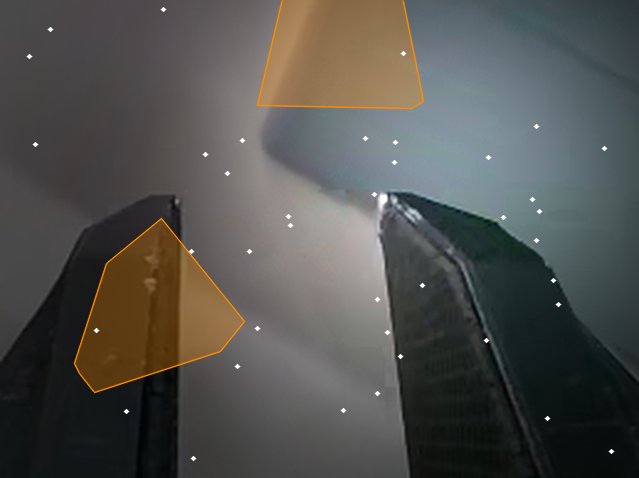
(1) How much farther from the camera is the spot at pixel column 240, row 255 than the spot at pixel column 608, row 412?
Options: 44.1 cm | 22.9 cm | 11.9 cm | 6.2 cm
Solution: 6.2 cm
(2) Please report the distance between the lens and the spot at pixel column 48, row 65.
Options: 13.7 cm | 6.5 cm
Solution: 13.7 cm
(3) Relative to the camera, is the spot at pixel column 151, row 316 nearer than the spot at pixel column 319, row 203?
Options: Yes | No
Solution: Yes
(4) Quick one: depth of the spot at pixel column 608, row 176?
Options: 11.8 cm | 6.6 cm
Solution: 11.8 cm
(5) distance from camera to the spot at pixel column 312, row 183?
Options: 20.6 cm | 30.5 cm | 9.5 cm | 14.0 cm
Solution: 14.0 cm
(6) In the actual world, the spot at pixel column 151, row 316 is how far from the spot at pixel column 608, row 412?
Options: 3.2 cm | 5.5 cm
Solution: 3.2 cm
